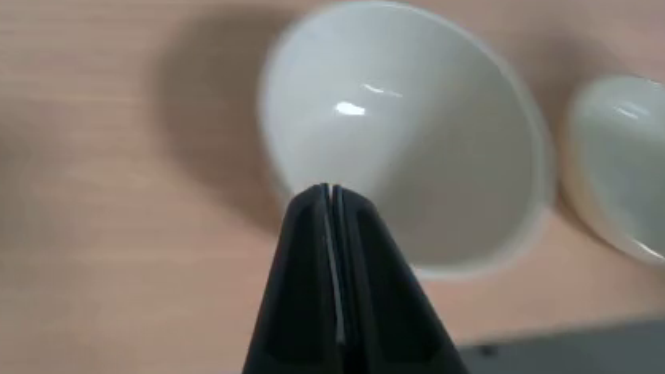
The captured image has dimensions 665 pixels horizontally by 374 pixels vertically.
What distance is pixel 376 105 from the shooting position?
1.023ft

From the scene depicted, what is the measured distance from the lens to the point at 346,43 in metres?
0.289

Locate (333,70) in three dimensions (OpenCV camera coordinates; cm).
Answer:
(0.0, -6.4, 29.5)

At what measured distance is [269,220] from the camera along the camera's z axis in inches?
11.78

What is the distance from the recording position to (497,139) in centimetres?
29.2

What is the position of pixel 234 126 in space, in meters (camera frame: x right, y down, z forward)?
(-0.058, -0.035, 0.308)

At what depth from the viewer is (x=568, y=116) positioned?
37.0cm

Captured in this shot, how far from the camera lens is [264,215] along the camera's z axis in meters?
0.299

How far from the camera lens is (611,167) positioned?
394 millimetres

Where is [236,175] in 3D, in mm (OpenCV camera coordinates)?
(-56, -6, 299)

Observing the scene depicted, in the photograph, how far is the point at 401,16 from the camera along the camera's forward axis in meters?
0.288

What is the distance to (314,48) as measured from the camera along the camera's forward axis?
28.0 centimetres
